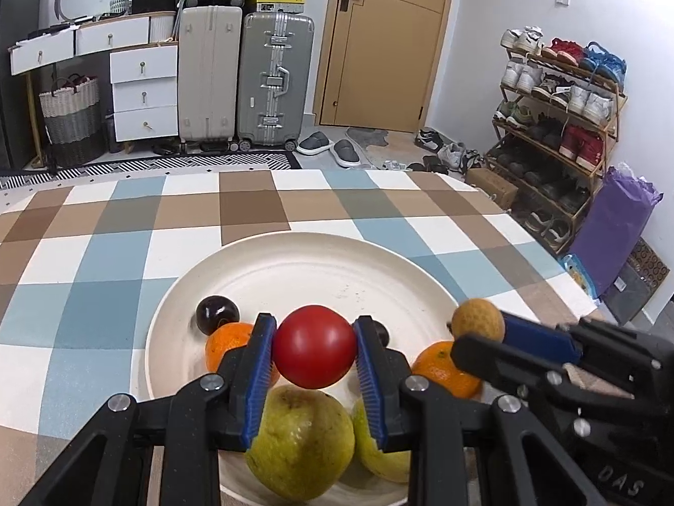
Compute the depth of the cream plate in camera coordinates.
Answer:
Around 0.241 m.
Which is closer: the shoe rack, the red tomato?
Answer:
Looks like the red tomato.
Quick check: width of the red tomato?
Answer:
Roughly 0.030 m.
